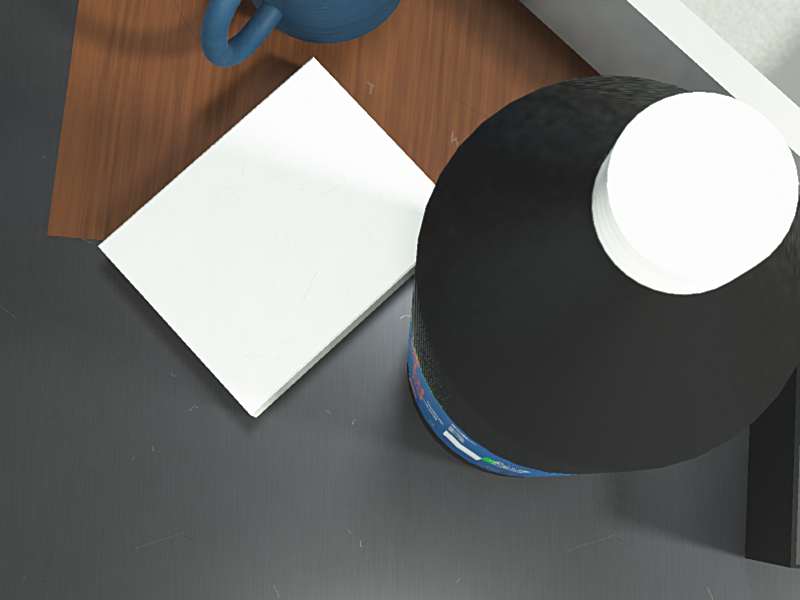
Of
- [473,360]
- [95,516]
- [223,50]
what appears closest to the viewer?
[473,360]

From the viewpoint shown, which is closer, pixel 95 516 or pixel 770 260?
pixel 770 260

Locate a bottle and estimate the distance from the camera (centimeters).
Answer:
(606, 280), 22.1 centimeters

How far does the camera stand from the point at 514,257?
241mm

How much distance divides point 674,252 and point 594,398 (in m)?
0.06

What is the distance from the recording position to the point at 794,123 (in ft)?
1.45

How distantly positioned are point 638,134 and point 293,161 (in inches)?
12.18

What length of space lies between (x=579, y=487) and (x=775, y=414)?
82 millimetres

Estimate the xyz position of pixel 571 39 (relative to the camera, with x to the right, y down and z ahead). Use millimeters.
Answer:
(71, -107, 517)

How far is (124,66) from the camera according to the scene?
523 mm

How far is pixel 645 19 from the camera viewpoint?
45.0cm

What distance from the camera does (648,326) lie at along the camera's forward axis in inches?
8.89

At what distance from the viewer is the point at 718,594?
0.49m

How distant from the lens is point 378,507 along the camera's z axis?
1.634 feet

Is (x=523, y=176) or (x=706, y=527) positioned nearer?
(x=523, y=176)

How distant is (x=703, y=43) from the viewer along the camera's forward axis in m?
0.45

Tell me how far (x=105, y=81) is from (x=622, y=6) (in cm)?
21.4

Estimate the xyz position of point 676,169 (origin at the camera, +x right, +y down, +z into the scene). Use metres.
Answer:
(0.043, -0.021, 0.198)
